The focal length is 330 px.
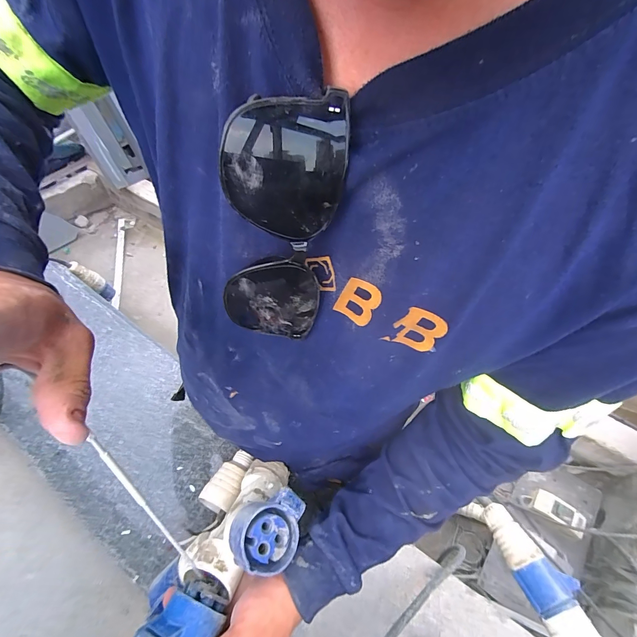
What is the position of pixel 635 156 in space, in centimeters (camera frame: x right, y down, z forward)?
(12.2, -6.2, 12.8)

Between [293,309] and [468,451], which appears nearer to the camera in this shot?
[293,309]

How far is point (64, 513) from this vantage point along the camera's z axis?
424 millimetres

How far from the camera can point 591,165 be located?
13.5cm

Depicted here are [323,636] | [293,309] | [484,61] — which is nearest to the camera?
[484,61]

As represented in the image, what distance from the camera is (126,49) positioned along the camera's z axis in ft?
0.653

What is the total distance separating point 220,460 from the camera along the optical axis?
0.459 metres

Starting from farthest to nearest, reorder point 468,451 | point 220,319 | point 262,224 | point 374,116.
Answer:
point 468,451 > point 220,319 > point 262,224 > point 374,116

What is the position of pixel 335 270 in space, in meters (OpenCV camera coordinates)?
(0.010, -0.028, 0.192)

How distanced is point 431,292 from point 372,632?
43.4 centimetres

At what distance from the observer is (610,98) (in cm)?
12.4

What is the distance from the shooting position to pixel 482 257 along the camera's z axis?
0.517 ft

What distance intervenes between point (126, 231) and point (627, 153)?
2.061m

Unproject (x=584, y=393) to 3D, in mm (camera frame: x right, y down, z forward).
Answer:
(171, 48, 214)

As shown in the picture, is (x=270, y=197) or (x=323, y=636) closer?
(x=270, y=197)

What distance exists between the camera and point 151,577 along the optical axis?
14.78 inches

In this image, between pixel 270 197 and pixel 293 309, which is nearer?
pixel 270 197

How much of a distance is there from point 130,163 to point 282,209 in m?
1.992

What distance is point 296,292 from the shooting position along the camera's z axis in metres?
0.194

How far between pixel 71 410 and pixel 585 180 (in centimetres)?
25.2

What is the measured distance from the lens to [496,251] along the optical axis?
154 millimetres

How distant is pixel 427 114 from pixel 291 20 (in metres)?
0.067

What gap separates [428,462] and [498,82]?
28.0 cm
